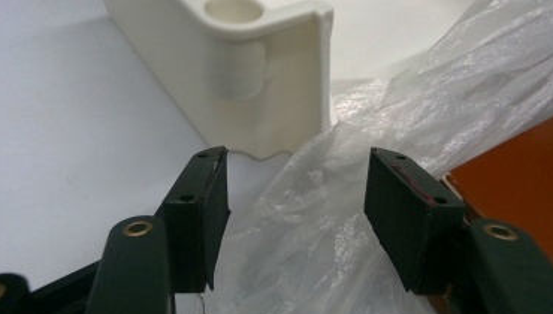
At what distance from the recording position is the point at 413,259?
0.08 m

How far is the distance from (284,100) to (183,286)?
0.07 m

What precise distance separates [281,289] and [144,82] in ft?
0.45

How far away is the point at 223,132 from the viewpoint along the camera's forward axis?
14.3 cm

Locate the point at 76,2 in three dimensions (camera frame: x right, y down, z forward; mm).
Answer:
(-139, -108, 220)

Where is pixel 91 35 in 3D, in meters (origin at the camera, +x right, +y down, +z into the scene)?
(-0.116, -0.077, 0.199)

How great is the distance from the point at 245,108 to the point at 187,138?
0.165 ft

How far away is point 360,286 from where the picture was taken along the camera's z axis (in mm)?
104

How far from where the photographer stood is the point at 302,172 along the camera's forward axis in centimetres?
14.0

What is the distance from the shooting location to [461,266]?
71 mm

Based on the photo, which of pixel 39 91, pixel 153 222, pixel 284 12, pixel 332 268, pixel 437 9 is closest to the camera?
pixel 153 222

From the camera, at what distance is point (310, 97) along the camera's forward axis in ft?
0.38

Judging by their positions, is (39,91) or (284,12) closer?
(284,12)

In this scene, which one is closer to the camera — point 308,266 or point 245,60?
point 245,60

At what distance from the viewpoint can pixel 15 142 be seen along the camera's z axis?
0.15 meters

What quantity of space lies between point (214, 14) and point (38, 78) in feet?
0.46

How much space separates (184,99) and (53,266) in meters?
0.09

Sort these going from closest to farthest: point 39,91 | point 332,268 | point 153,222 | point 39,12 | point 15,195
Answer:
point 153,222
point 332,268
point 15,195
point 39,91
point 39,12

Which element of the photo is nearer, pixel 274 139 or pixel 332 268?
pixel 332 268

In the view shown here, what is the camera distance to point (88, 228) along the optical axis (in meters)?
0.13

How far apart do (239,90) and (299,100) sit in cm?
3.0

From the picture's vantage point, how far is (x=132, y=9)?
15.8 centimetres

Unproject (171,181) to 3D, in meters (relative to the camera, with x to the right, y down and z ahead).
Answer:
(-0.047, 0.011, 0.144)
